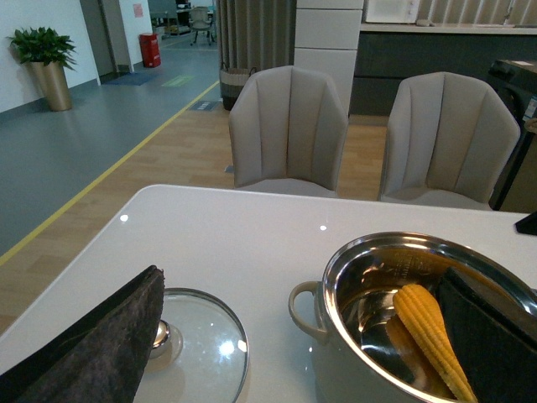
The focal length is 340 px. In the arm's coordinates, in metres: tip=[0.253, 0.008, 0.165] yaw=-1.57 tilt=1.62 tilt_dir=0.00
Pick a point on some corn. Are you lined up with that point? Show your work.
Corn: at (428, 336)
Where the gripper would land if it went straight down: below the image
Gap right in the image ≈ 0.187 m
Gap up in the image ≈ 0.198 m
Image right, in the arm's axes = (cos(yaw), sin(yaw)) = (cos(-1.57), sin(-1.57)) = (0.001, -1.000)
Image up, in the arm's axes = (-sin(yaw), cos(yaw)) = (1.000, 0.001)
Move = gap right × image right + gap up × image up = 0.187 × (0.001, -1.000) + 0.198 × (1.000, 0.001) = (0.198, -0.187) m
Goal = tip + move = (0.253, 0.008) + (0.198, -0.187) = (0.451, -0.179) m
Length of the move = √(0.198² + (-0.187)²) = 0.272 m
Lined up (within 0.02 m)? 0.272 ≥ 0.02, so no
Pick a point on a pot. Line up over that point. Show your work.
Pot: at (336, 369)
Where the gripper would land if it went straight down: below the image
Gap right in the image ≈ 0.067 m
Gap up in the image ≈ 0.144 m
Image right, in the arm's axes = (cos(yaw), sin(yaw)) = (cos(-1.57), sin(-1.57)) = (0.001, -1.000)
Image up, in the arm's axes = (-sin(yaw), cos(yaw)) = (1.000, 0.001)
Move = gap right × image right + gap up × image up = 0.067 × (0.001, -1.000) + 0.144 × (1.000, 0.001) = (0.144, -0.067) m
Goal = tip + move = (0.253, 0.008) + (0.144, -0.067) = (0.397, -0.059) m
Length of the move = √(0.144² + (-0.067)²) = 0.159 m
Already lined up (within 0.02 m)? 0.159 ≥ 0.02, so no
